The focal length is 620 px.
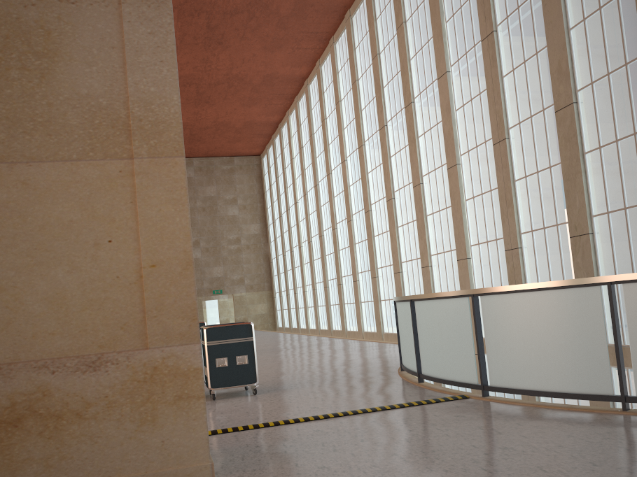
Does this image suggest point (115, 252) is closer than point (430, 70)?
Yes

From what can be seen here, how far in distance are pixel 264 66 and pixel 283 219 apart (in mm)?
17254

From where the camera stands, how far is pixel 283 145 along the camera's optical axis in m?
52.4

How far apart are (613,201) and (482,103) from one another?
279 inches

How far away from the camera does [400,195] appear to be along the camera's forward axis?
28.7 m

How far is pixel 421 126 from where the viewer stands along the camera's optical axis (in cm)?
2610

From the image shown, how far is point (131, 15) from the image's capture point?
6.98 metres

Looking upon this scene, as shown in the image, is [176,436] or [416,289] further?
[416,289]

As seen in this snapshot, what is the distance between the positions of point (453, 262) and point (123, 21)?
744 inches

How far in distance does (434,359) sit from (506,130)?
10.9m

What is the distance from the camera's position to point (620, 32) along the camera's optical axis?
593 inches

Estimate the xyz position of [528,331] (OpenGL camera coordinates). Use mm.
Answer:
(3076, -1371, -9025)

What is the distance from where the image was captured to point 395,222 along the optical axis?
29206 millimetres

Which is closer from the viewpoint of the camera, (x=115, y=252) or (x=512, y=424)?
(x=115, y=252)

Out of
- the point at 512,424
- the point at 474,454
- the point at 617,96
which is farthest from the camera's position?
the point at 617,96

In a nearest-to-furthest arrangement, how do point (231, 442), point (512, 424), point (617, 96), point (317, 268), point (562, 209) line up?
1. point (512, 424)
2. point (231, 442)
3. point (617, 96)
4. point (562, 209)
5. point (317, 268)

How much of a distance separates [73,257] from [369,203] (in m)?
26.6

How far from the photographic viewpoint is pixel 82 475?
20.4 feet

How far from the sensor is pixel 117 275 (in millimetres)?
6607

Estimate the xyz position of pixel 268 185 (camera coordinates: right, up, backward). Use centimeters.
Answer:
(-486, 511, -6056)

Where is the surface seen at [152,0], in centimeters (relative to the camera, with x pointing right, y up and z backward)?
(-185, 265, -706)

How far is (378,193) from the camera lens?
31.4 metres

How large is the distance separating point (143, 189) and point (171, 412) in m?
2.41
